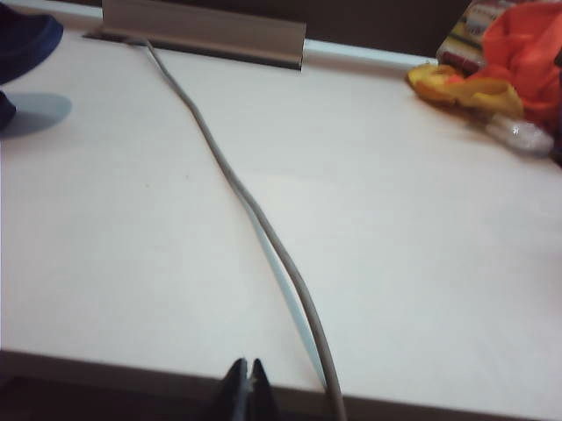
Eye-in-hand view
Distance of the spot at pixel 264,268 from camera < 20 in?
Yes.
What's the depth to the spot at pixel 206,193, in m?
0.359 m.
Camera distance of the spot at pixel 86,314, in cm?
24.3 cm.
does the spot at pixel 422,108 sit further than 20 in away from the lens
Yes.
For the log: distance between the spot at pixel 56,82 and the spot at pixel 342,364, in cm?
49.5 cm.
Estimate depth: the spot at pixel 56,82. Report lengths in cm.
51.1 cm.
